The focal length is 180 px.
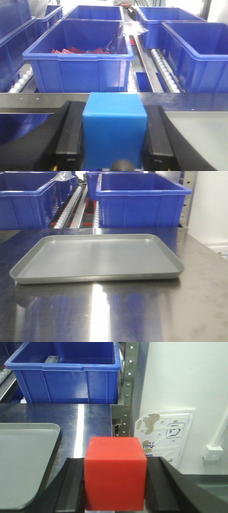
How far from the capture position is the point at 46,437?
453mm

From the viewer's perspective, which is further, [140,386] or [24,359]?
[140,386]

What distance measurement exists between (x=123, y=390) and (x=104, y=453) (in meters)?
0.663

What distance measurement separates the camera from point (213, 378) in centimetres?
80.9

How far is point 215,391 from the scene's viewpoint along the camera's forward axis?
850 mm

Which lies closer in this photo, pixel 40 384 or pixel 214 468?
pixel 40 384

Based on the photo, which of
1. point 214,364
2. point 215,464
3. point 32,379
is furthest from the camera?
point 215,464

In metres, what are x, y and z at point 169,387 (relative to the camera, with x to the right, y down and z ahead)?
(0.259, -0.160, 0.824)

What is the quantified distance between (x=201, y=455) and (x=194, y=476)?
19.6 centimetres

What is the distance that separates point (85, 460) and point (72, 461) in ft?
0.061

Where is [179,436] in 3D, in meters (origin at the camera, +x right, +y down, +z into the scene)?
(0.367, 0.084, 0.991)

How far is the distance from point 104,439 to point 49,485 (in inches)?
1.67

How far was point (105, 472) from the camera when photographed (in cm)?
8.7

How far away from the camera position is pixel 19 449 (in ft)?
1.364

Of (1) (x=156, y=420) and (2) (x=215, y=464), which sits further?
(2) (x=215, y=464)

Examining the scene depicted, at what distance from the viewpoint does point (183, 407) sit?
89.4 centimetres

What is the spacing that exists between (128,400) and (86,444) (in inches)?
14.99

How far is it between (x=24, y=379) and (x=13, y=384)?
0.202m

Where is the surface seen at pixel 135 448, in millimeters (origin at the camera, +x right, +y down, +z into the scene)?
(12, 15, 100)

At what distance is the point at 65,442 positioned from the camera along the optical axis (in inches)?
17.59

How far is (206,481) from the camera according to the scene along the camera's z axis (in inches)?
48.15

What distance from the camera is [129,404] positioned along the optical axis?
2.570 ft

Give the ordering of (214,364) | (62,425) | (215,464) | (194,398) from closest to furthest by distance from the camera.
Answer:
1. (62,425)
2. (214,364)
3. (194,398)
4. (215,464)
